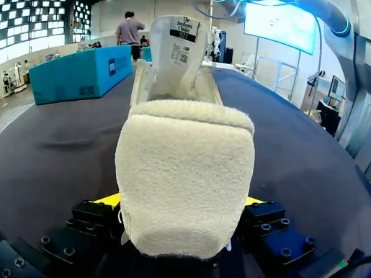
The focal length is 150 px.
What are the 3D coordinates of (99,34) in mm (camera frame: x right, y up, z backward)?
(-4037, 4911, -5067)

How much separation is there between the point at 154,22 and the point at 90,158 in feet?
0.615

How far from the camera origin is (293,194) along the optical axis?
0.147m

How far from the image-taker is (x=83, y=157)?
0.174 meters

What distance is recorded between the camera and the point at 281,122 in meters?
0.311

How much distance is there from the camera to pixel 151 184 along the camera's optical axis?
0.050m

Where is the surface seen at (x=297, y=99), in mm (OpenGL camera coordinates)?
(2518, 856, -2663)

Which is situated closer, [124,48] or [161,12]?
[124,48]

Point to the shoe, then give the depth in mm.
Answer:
(184, 176), 49 mm

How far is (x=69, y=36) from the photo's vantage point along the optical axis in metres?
4.154

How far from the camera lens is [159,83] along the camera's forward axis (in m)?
0.168

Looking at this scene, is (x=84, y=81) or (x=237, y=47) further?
(x=237, y=47)

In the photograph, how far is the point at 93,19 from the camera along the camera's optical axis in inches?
177.58

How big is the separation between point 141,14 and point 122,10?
0.977 metres

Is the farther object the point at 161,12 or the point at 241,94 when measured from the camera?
the point at 161,12

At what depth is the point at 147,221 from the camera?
5.1 centimetres

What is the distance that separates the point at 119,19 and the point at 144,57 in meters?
6.380

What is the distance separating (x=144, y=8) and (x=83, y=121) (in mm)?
7476
